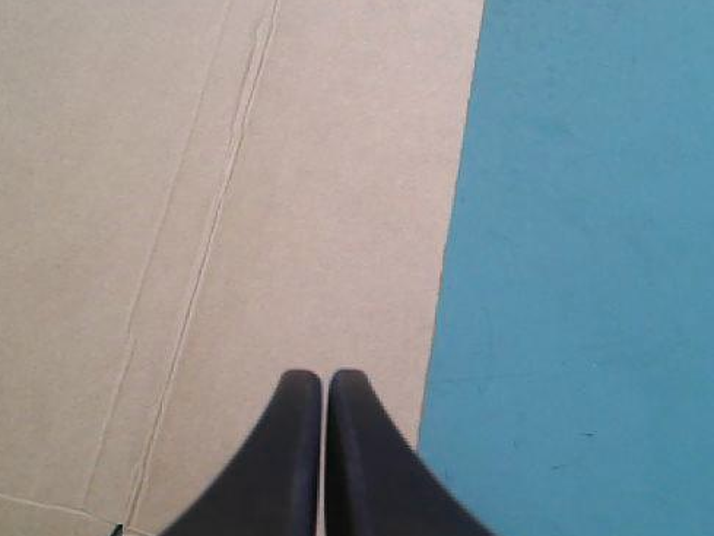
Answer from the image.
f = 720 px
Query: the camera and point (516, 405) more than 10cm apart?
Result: yes
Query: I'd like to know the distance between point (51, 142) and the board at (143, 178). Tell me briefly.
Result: ~4.5cm
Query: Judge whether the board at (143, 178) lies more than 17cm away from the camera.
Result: yes
